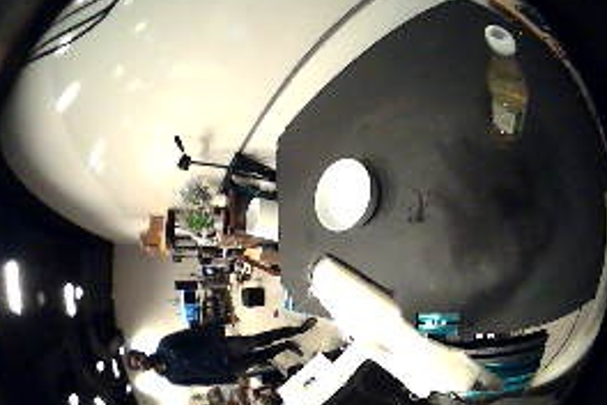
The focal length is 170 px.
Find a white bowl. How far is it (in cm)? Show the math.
Pixel: (346, 196)
Edge pixels: (346, 159), (346, 228)
Apparent size = 228 - 159 = 69 px
True size ≈ 18.8 cm
Distance = focal length * true size / apparent size = 170 * 18.8 / 69 = 46.3 cm
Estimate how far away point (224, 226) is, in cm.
141.1
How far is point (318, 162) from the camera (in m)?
0.640
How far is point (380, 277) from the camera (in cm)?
39.3
